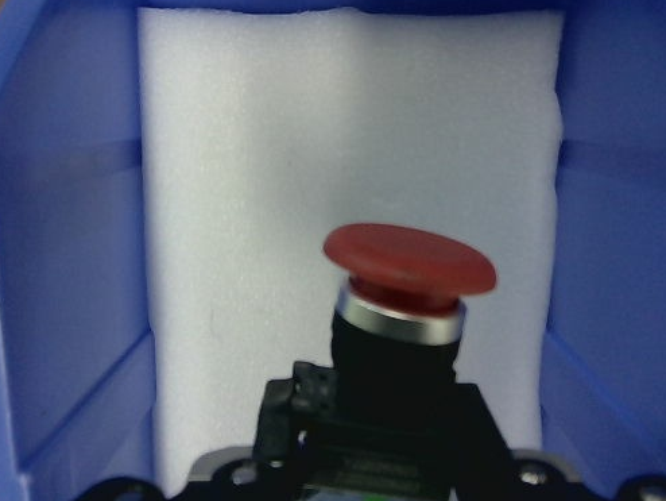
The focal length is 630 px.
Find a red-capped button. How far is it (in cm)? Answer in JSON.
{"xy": [411, 270], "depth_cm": 14.7}
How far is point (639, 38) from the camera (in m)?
0.19
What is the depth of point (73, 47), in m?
0.20
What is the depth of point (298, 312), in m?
0.27
